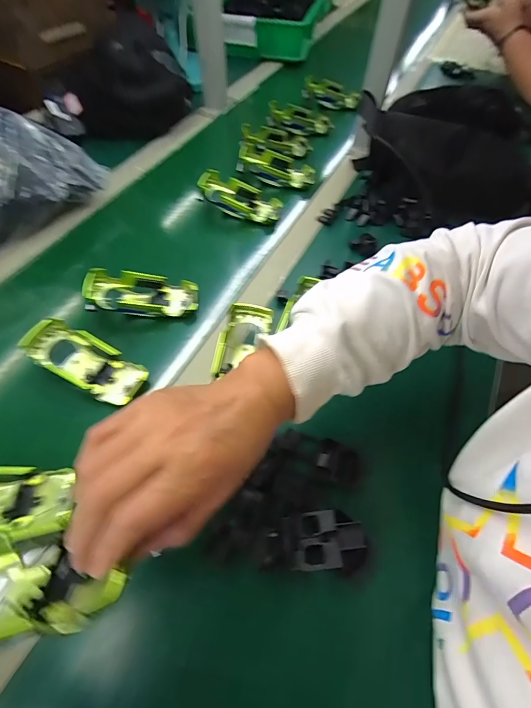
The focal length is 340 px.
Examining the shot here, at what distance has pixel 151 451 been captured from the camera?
17.6 cm

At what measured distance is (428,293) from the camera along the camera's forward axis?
254 millimetres

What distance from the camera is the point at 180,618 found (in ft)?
1.479

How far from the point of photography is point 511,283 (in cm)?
22.9

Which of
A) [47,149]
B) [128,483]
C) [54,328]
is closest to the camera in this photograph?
[128,483]

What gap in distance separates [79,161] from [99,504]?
1.814ft

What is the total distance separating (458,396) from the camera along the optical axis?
1.299ft

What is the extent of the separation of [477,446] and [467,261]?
139 millimetres

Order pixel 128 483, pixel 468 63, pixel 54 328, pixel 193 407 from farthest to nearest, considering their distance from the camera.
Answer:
pixel 468 63 > pixel 54 328 > pixel 193 407 > pixel 128 483

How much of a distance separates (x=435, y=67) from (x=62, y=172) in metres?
0.997

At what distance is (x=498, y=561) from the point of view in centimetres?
19.8

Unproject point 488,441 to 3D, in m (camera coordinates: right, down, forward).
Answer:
(0.162, 0.064, 0.243)

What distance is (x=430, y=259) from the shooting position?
25.4 centimetres

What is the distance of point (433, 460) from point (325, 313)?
276 mm

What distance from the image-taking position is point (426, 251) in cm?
25.8

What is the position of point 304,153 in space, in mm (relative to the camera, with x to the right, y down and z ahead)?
(76, -395, 662)

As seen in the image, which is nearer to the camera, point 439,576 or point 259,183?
point 439,576

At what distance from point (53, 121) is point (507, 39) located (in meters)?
1.055

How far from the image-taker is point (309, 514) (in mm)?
301

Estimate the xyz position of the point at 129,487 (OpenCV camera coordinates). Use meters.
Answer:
(-0.068, 0.067, 0.167)

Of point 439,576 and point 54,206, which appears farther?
point 54,206

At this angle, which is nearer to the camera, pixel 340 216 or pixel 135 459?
pixel 135 459

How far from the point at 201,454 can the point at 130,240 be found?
611 millimetres
